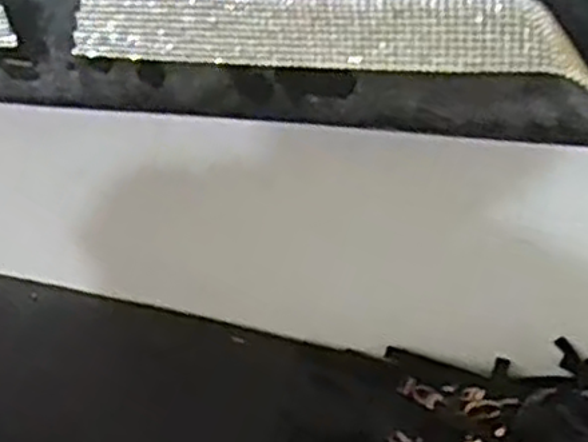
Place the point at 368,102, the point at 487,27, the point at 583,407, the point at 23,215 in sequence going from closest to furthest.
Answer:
the point at 487,27 < the point at 368,102 < the point at 583,407 < the point at 23,215

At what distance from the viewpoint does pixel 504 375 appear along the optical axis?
65.2 cm

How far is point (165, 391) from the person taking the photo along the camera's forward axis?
0.814 m

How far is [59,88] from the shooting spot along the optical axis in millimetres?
289

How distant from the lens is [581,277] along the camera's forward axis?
1.975ft

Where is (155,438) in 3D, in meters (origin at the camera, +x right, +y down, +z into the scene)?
(-0.126, 0.198, 0.812)

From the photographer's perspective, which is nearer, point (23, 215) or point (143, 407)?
point (143, 407)

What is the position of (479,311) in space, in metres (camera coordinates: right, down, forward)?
(0.128, 0.063, 0.640)

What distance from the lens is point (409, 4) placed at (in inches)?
8.94

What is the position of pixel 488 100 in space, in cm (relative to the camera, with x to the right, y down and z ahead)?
(5.0, -3.1, 23.5)

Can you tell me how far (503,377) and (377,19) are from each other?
1.533ft

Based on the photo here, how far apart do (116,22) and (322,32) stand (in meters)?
0.066

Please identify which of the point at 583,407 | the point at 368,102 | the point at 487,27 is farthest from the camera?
the point at 583,407

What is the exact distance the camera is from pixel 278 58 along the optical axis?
0.248 meters

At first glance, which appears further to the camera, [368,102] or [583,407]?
[583,407]

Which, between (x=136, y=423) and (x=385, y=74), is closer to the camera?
(x=385, y=74)

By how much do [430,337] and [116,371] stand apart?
0.284m

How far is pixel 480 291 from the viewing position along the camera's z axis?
0.631 metres

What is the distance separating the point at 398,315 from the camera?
67.1 cm

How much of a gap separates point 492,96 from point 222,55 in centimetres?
7.5

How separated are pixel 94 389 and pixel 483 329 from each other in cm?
33.6

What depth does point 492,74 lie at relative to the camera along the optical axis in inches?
8.99

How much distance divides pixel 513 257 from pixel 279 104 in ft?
1.266
